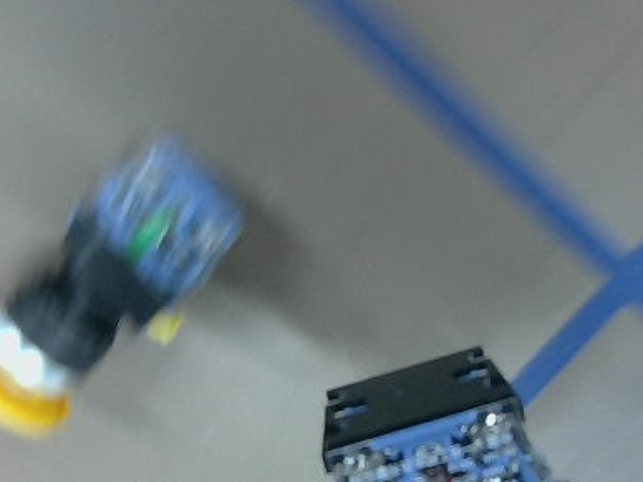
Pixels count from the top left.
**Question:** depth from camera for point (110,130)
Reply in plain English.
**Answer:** 23 cm from the camera.

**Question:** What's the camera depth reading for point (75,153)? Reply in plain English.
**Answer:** 23 cm or so.

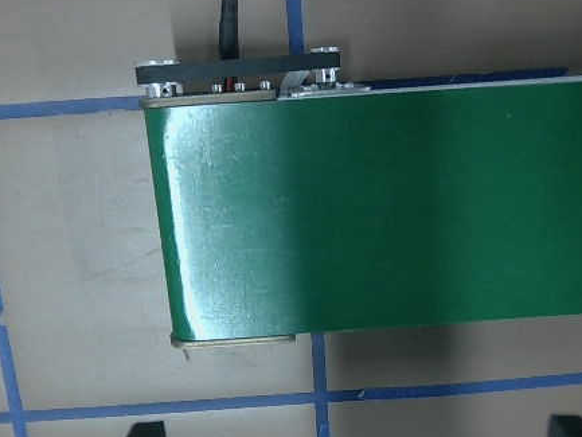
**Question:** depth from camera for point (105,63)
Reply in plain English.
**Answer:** 43 cm from the camera.

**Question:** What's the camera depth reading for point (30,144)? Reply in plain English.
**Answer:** 44 cm or so.

